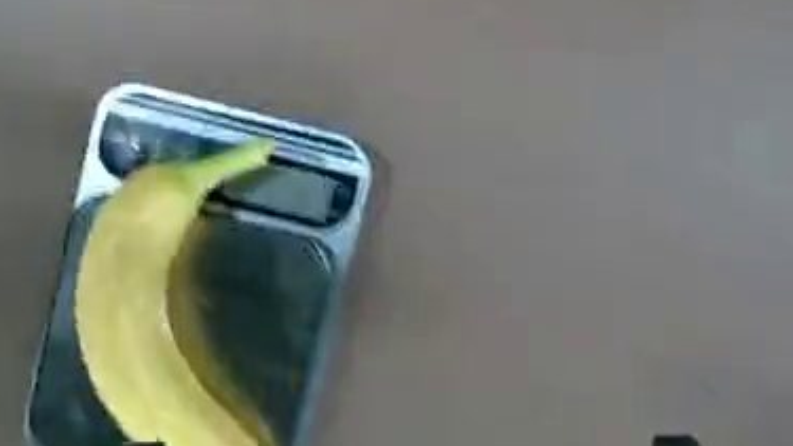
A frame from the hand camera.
### The scale at (280, 229) is where the banana at (161, 396) has to end up. Which way does it move, left or right?
right

### Would 10 inches of travel straight ahead put the fingertips short of the banana at (161, 396)? Answer yes or no.
no

### Is a 20 inches forward movement of the gripper going to overshoot the scale at (280, 229) with the fingertips? Answer yes or no.
yes

